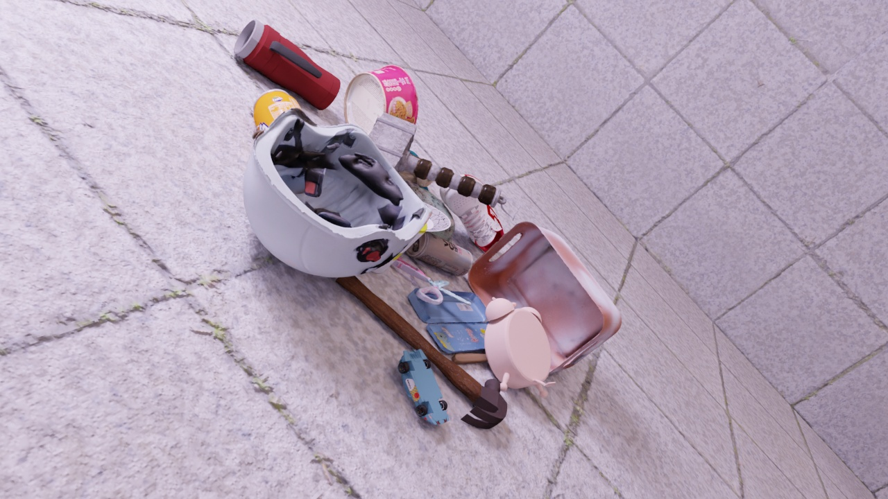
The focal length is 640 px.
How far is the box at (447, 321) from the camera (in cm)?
109.3
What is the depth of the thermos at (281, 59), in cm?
123.2
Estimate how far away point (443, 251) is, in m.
1.16
